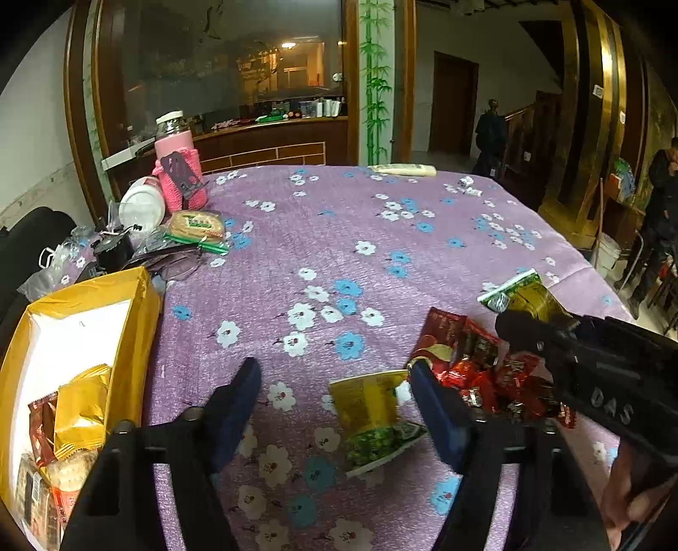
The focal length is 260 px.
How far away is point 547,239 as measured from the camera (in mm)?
321

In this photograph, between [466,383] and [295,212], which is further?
[295,212]

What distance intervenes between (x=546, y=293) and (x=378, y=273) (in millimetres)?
161

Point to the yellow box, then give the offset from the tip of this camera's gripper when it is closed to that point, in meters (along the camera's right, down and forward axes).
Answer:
[136,331], offset (-0.153, -0.005, 0.026)

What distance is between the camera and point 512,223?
352mm

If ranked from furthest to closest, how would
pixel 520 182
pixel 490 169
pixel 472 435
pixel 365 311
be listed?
pixel 490 169, pixel 520 182, pixel 365 311, pixel 472 435

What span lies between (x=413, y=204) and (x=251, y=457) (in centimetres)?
38.9

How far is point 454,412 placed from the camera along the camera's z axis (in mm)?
72

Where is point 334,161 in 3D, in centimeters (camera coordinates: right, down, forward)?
(-0.1, -56.7, 103.0)

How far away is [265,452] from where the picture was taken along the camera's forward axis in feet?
0.43

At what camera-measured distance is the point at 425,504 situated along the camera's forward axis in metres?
0.10

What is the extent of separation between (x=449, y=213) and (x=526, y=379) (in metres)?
0.29

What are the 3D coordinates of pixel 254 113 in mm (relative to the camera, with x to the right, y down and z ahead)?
(-390, -866, 1001)

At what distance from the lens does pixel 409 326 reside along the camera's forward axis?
208mm

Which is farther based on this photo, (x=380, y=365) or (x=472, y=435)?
(x=380, y=365)

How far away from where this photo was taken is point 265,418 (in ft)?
0.48

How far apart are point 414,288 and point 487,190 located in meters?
0.39

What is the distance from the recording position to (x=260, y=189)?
1.414 feet
